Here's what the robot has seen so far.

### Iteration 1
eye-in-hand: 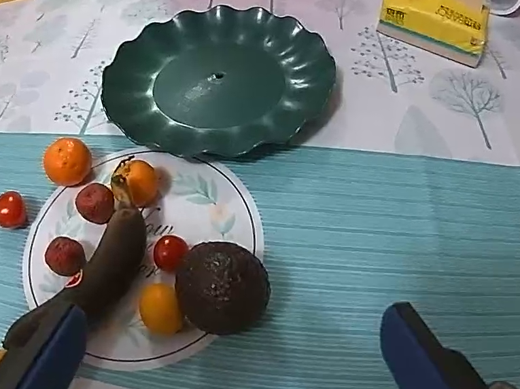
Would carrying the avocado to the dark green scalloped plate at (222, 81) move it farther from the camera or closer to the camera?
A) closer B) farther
B) farther

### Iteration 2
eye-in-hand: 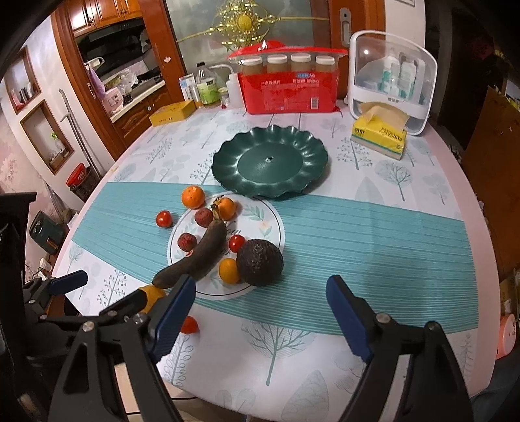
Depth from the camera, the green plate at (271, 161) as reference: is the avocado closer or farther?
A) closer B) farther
A) closer
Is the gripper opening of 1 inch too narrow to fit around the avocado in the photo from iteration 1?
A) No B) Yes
B) Yes
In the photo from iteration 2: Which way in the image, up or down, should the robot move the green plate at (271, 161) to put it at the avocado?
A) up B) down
B) down
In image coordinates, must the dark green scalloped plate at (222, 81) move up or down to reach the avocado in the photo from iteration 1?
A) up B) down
B) down
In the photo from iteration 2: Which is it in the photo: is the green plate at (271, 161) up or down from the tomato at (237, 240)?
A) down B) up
B) up
